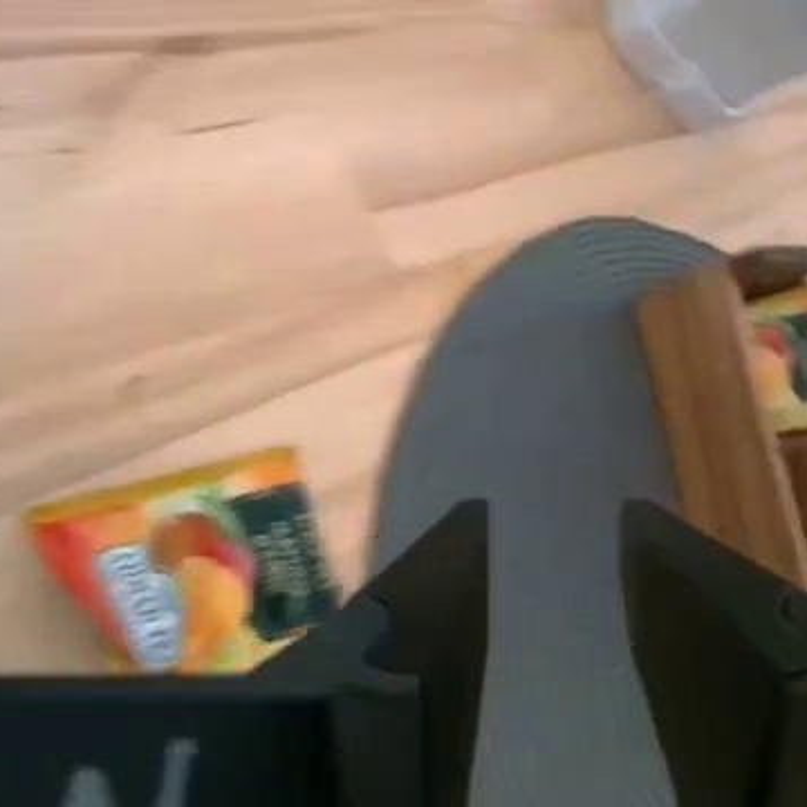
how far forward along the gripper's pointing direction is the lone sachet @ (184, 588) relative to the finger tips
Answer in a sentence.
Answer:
The fingertips would draw even with the lone sachet @ (184, 588) after a forward move of 6.1 centimetres.
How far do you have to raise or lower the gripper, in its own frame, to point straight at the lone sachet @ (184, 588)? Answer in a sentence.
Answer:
The TCP, moving up or down in the tool frame to center on the lone sachet @ (184, 588), needs to go 5.1 centimetres down.
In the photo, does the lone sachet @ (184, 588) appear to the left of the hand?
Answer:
yes
